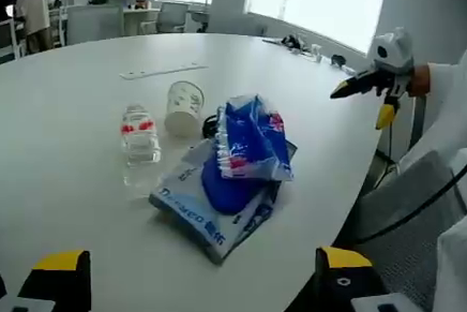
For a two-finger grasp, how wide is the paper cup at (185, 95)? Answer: 2.1 in
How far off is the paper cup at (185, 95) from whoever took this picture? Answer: 14.5 in
